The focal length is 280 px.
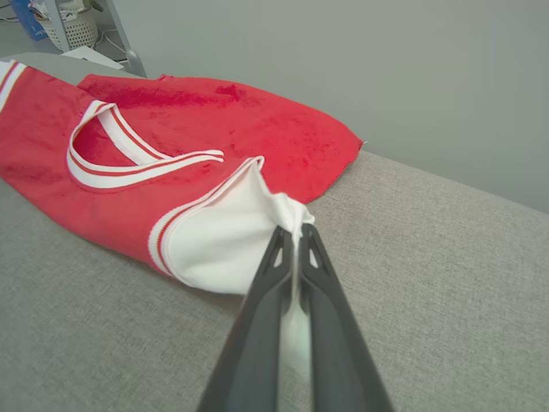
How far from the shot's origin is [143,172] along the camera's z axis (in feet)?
0.789

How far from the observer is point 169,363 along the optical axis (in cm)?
17.7

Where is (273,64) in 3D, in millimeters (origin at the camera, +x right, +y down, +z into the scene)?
(-2, -258, 510)

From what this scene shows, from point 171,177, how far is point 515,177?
1.577ft

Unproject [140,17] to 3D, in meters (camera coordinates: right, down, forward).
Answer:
(-0.298, -0.421, 0.622)

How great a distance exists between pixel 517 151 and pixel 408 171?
21.2 cm

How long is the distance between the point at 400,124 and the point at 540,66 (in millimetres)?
183

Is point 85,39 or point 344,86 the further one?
point 85,39

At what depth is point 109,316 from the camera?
19.5 cm

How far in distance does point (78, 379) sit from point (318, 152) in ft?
0.838

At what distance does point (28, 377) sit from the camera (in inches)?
6.86

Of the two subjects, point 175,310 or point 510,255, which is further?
point 510,255

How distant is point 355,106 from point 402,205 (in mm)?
273

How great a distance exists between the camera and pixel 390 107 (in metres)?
0.441

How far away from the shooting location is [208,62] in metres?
0.599

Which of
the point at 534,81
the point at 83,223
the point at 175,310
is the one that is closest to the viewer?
the point at 175,310

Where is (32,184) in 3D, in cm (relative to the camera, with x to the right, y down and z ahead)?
(-21.7, -1.9, 25.3)

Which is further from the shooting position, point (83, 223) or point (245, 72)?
point (245, 72)

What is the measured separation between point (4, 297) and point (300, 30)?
480 mm

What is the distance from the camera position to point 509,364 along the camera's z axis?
0.175 meters

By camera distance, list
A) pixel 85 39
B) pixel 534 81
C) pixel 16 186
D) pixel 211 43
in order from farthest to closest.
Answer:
pixel 85 39 → pixel 211 43 → pixel 534 81 → pixel 16 186

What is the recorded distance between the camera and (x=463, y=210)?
26.3 centimetres

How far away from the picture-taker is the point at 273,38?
18.65 inches
